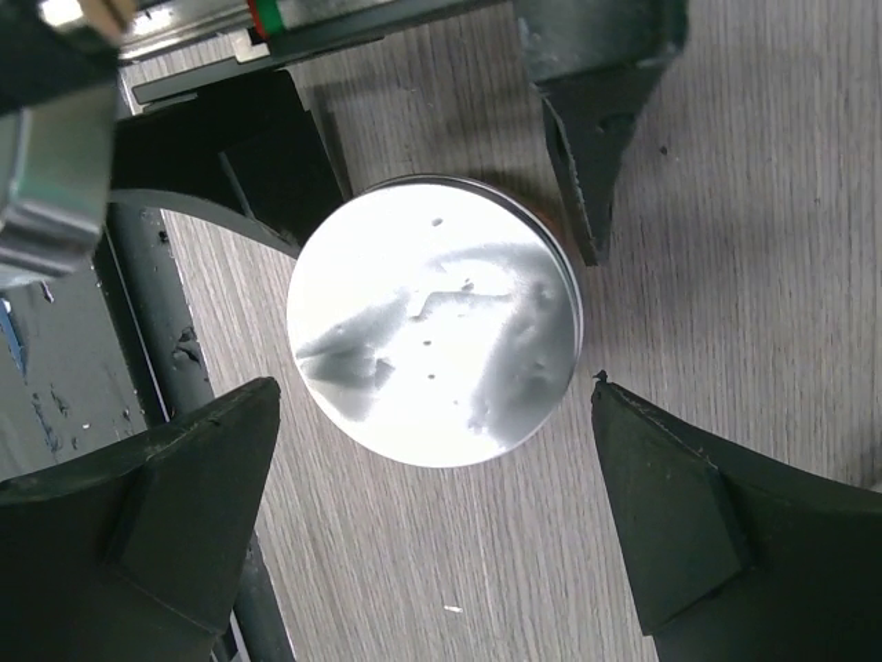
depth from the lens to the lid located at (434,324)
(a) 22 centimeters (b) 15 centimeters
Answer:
b
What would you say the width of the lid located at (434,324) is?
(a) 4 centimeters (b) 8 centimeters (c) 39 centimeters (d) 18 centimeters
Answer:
b
